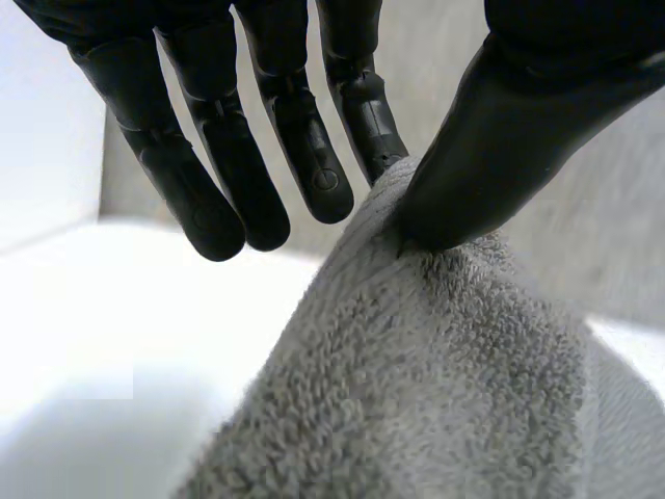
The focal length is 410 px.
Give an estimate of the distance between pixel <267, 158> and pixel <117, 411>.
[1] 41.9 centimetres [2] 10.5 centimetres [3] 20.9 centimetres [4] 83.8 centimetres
1
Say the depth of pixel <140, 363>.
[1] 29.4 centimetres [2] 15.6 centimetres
1
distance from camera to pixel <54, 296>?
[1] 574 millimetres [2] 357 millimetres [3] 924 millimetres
2
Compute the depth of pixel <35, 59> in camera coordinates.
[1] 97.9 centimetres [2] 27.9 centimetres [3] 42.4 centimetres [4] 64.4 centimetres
3
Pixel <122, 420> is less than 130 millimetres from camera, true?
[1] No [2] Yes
1
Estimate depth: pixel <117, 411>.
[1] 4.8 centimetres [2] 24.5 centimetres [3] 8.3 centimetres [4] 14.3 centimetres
2
